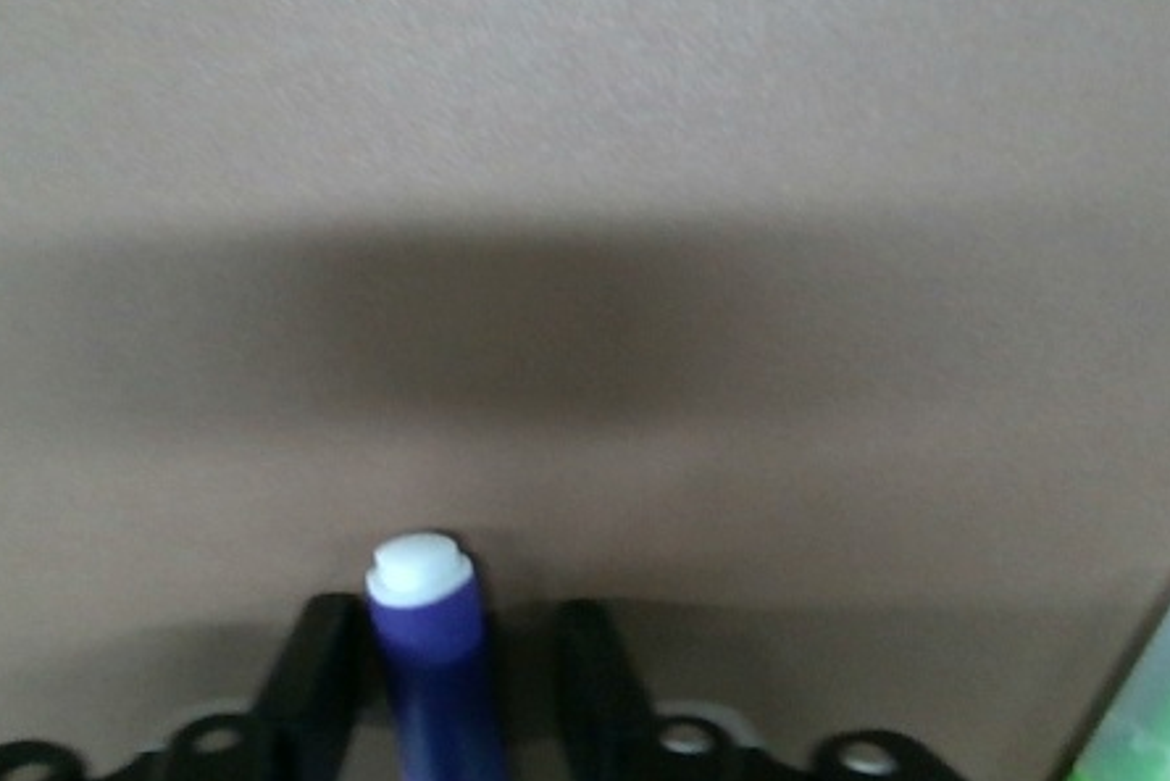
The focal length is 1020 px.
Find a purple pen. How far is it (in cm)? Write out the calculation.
Position in the image: (421, 585)
Opposite edges: (394, 723), (493, 706)
Size in the image = √((493 − 394)² + (723 − 706)²) = 100 px
Actual size ≈ 1.4 cm
Depth = focal length × actual size ÷ size in the image = 1020 × 1.4 ÷ 100 = 14.3 cm
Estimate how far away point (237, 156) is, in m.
0.137
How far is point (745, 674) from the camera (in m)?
0.147
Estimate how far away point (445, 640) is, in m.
0.139
